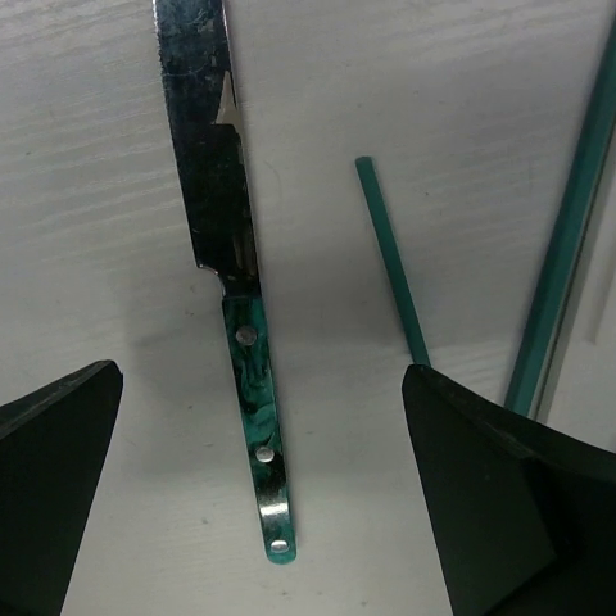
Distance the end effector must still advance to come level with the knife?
4.3 centimetres
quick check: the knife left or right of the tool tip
left
